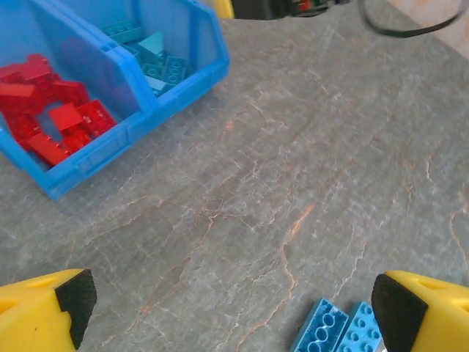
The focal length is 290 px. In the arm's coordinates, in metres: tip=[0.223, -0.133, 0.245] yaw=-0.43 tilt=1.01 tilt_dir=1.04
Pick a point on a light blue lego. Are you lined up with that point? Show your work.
Light blue lego: pixel (321, 330)
Going straight down, the gripper lands at: (201, 330)
Error right in the image ≈ 0.120 m
Error up in the image ≈ 0.000 m
Image right, in the arm's axes = (cos(yaw), sin(yaw)) = (cos(-0.43), sin(-0.43)) = (0.909, -0.417)
Image up, in the arm's axes = (-sin(yaw), cos(yaw)) = (0.417, 0.909)
Move = error right × image right + error up × image up = 0.120 × (0.909, -0.417) + 0.000 × (0.417, 0.909) = (0.109, -0.050) m
Goal = tip + move = (0.223, -0.133) + (0.109, -0.050) = (0.332, -0.183) m
Distance to move = √(0.109² + (-0.050)²) = 0.120 m
Lined up (within 0.02 m)? 0.120 ≥ 0.02, so no
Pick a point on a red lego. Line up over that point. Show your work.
Red lego: pixel (49, 150)
Going straight down, the gripper lands at: (201, 330)
Error right in the image ≈ -0.193 m
Error up in the image ≈ 0.185 m
Image right, in the arm's axes = (cos(yaw), sin(yaw)) = (cos(-0.43), sin(-0.43)) = (0.909, -0.417)
Image up, in the arm's axes = (-sin(yaw), cos(yaw)) = (0.417, 0.909)
Move = error right × image right + error up × image up = -0.193 × (0.909, -0.417) + 0.185 × (0.417, 0.909) = (-0.098, 0.249) m
Goal = tip + move = (0.223, -0.133) + (-0.098, 0.249) = (0.125, 0.116) m
Distance to move = √((-0.098)² + 0.249²) = 0.268 m
Already lined up (within 0.02 m)? 0.268 ≥ 0.02, so no
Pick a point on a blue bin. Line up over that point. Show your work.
Blue bin: pixel (59, 29)
Going straight down, the gripper lands at: (201, 330)
Error right in the image ≈ -0.201 m
Error up in the image ≈ 0.329 m
Image right, in the arm's axes = (cos(yaw), sin(yaw)) = (cos(-0.43), sin(-0.43)) = (0.909, -0.417)
Image up, in the arm's axes = (-sin(yaw), cos(yaw)) = (0.417, 0.909)
Move = error right × image right + error up × image up = -0.201 × (0.909, -0.417) + 0.329 × (0.417, 0.909) = (-0.046, 0.383) m
Goal = tip + move = (0.223, -0.133) + (-0.046, 0.383) = (0.177, 0.250) m
Distance to move = √((-0.046)² + 0.383²) = 0.386 m
Already lined up (within 0.02 m)? 0.386 ≥ 0.02, so no
